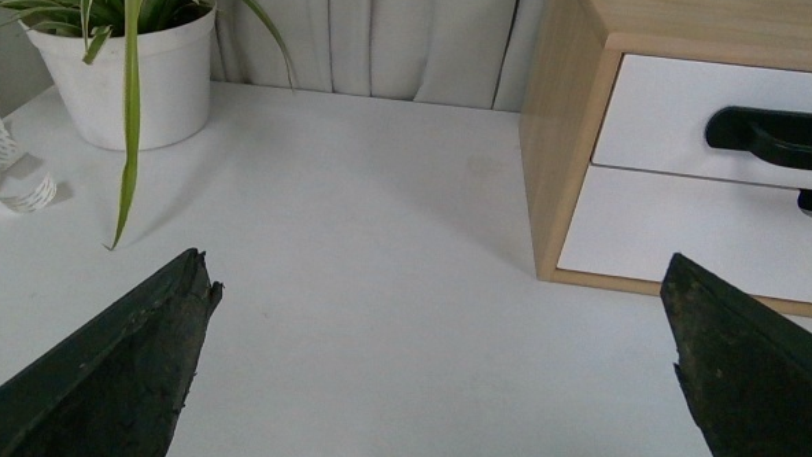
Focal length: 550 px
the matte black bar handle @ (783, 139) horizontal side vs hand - Right
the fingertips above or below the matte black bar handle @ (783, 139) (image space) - Below
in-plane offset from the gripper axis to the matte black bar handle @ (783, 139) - Right by 24 centimeters, down by 8 centimeters
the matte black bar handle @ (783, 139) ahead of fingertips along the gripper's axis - 22 centimeters
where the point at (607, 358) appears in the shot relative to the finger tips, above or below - Below
